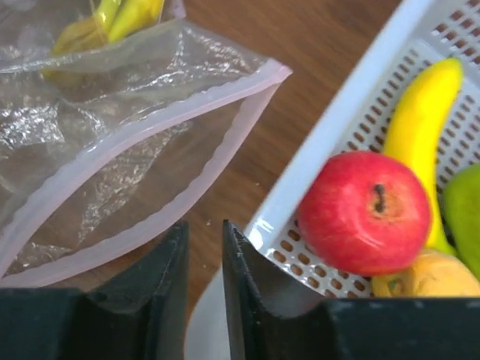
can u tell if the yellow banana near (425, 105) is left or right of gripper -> right
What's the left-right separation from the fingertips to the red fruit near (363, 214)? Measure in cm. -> 9.0 centimetres right
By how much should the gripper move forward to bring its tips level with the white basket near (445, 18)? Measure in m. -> 0.195 metres
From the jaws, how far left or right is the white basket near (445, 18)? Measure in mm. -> 185 millimetres right
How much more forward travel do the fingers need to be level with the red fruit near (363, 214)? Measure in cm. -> 3.7 centimetres
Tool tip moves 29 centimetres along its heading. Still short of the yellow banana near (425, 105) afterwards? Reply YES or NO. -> NO
